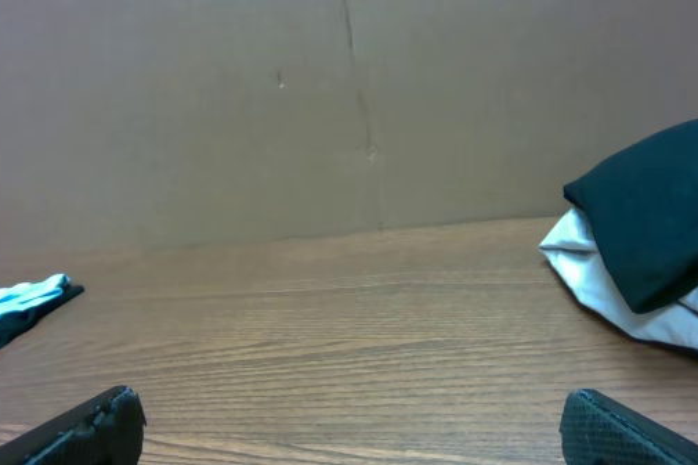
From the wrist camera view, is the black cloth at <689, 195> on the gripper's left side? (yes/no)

No

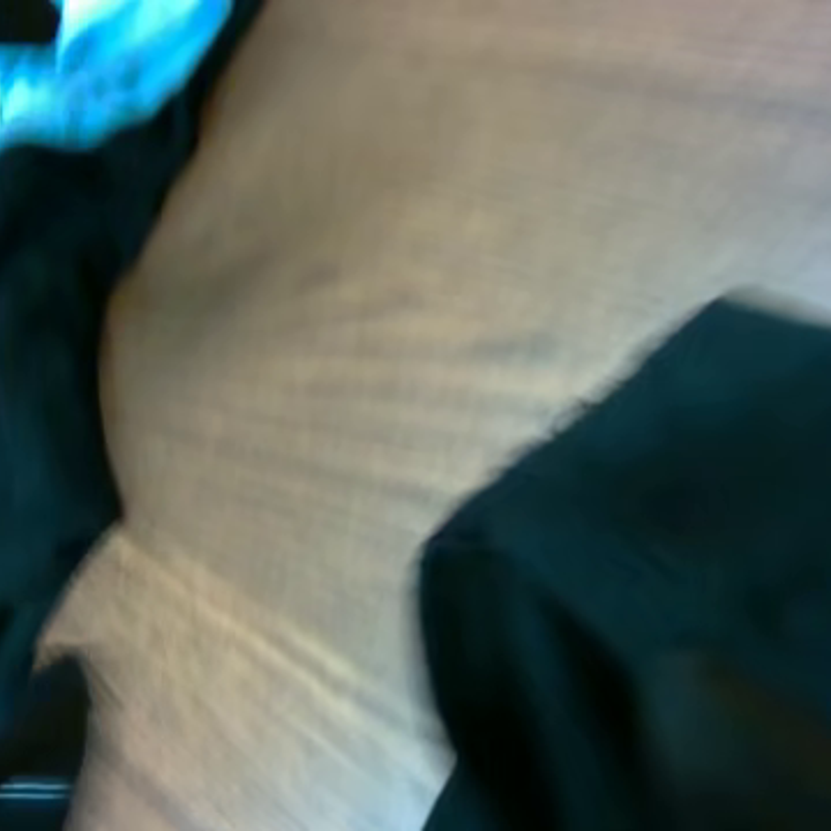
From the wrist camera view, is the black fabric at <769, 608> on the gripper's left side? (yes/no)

No

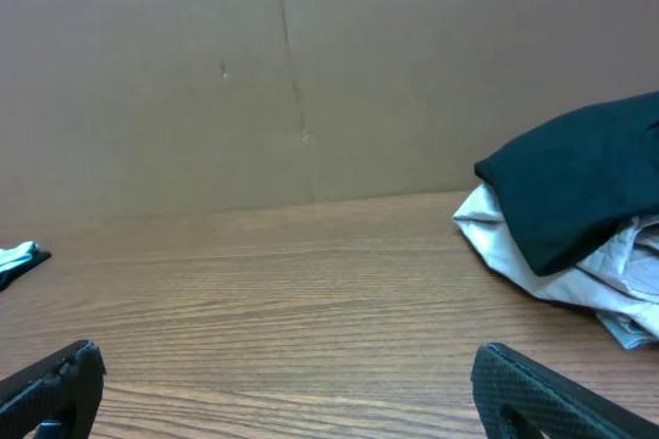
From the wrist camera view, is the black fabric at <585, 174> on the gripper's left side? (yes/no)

No

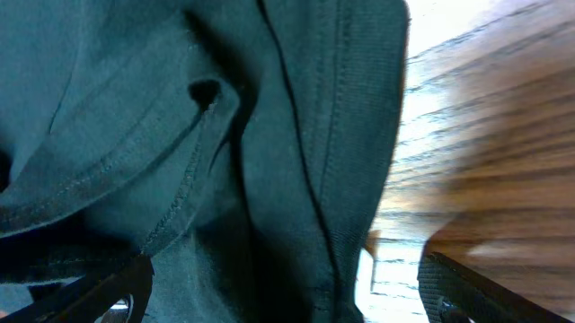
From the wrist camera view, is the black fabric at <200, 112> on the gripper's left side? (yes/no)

Yes

